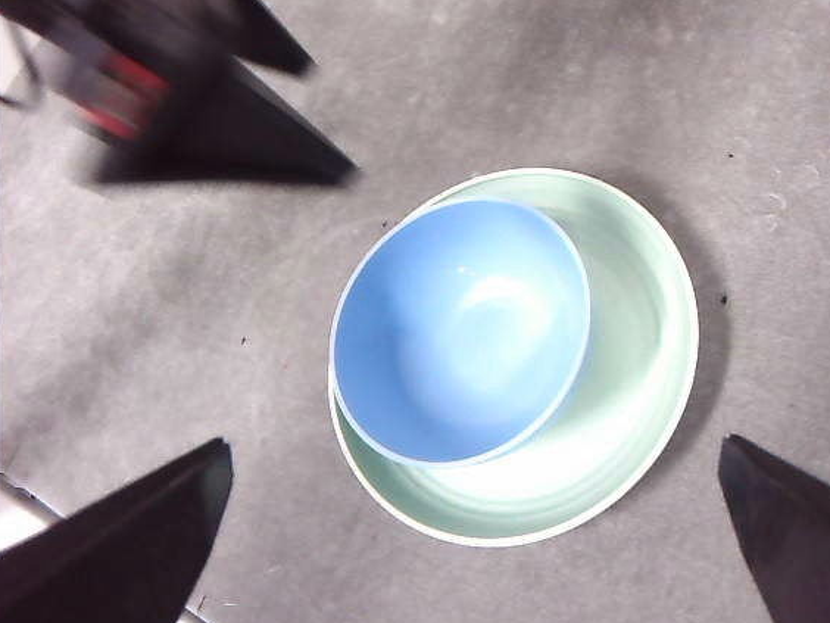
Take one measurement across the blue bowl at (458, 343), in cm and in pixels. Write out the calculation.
True size ≈ 13.1 cm
Opposite edges: (460, 202), (460, 463)
Size in pixels = 463 − 202 = 261 px
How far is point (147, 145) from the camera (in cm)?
22.4
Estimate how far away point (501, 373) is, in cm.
35.3
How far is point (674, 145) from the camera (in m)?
0.368
